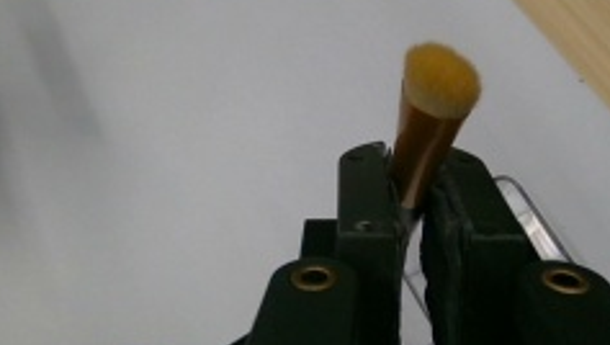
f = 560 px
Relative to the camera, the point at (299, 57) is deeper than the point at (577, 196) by six centimetres.
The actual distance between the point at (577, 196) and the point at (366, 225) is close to twenty-nine centimetres.
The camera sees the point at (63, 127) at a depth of thirty-eight centimetres.
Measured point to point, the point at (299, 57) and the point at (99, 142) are fourteen centimetres apart.
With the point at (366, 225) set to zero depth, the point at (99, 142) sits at twenty-nine centimetres.
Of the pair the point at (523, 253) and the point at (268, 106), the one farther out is the point at (268, 106).
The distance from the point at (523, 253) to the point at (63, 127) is thirty-six centimetres.
